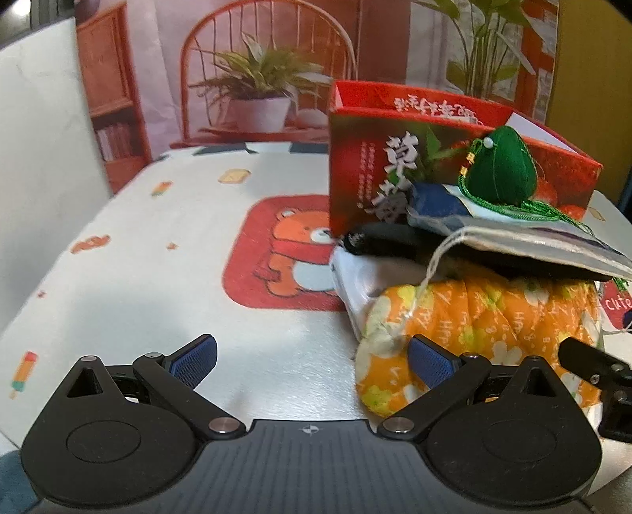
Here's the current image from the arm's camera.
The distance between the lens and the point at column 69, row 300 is 22 centimetres.
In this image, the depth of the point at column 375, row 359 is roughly 15 centimetres.
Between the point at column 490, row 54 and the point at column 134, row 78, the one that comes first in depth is the point at column 490, row 54.
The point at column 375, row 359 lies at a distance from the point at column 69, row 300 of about 29 centimetres.
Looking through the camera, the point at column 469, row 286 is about 16 centimetres away.
